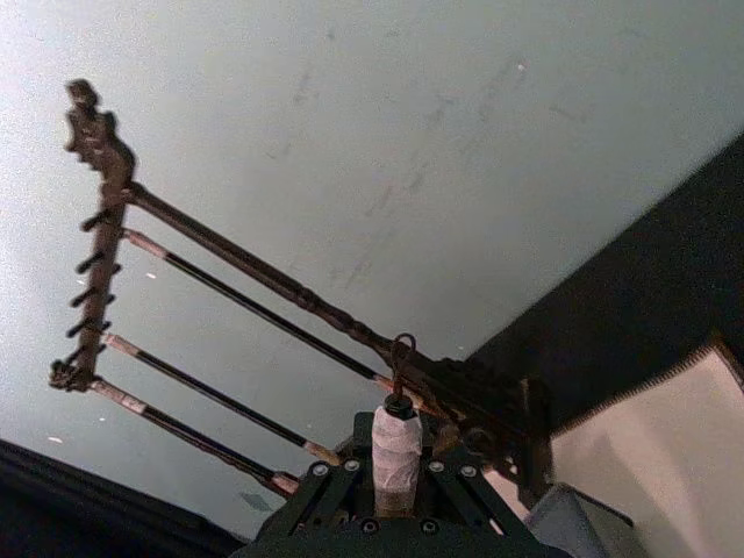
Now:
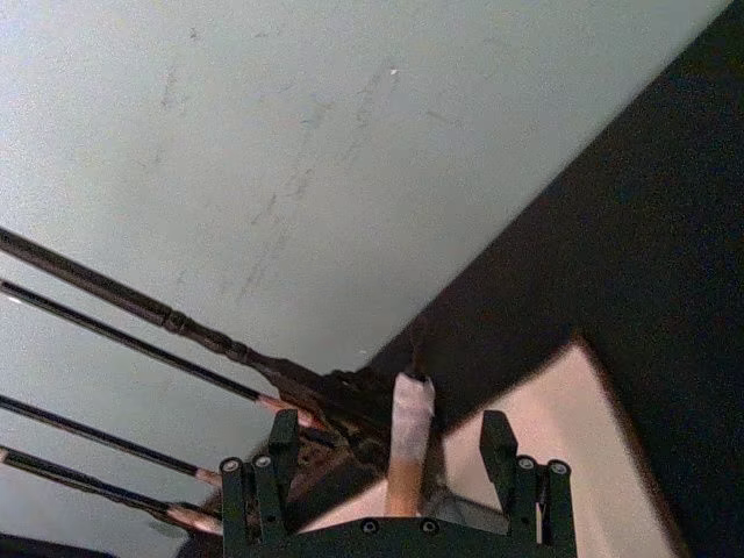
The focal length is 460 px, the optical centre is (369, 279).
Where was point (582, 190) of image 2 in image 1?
[723, 190]
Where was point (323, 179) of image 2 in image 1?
[439, 173]
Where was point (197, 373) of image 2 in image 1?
[320, 348]
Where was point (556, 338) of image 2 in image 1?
[688, 343]
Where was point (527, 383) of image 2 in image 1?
[649, 387]
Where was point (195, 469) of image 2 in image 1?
[304, 441]
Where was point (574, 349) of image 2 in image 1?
[713, 354]
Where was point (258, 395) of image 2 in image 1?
[374, 375]
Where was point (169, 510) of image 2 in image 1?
[273, 477]
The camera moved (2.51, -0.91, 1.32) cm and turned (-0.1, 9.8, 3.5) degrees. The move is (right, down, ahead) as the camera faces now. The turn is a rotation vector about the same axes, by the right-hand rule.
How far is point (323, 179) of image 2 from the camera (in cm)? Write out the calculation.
Same point in image 1: (439, 173)
Lens distortion: small
Corrected for the turn = (439, 173) rotated by (0.1, -9.8, -3.5) degrees = (353, 172)
Shift in x = 353 - 323 = 30 px
Pixels from centre = 353 - 369 = -16 px
Depth = (focal length · move right - pixels from centre · move ahead) / shift = (460 · 2.51 - (-16) · 1.32) / 30 = (1154.6 - (-21.12)) / 30 = 1175.72 / 30 = 39.2 cm
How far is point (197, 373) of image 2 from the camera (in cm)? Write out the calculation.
Same point in image 1: (320, 348)
Lens distortion: small
Corrected for the turn = (320, 348) rotated by (0.1, -9.8, -3.5) degrees = (243, 355)
Shift in x = 243 - 197 = 46 px
Pixels from centre = 243 - 369 = -126 px
Depth = (focal length · move right - pixels from centre · move ahead) / shift = (460 · 2.51 - (-126) · 1.32) / 46 = (1154.6 - (-166.32)) / 46 = 1320.92 / 46 = 28.7 cm
